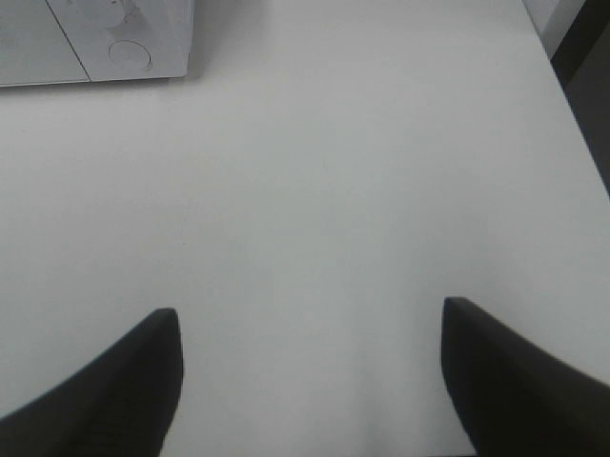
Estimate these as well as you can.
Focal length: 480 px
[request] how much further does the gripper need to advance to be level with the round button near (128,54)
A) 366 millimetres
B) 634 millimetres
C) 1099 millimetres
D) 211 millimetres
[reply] A
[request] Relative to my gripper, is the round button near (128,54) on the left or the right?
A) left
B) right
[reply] A
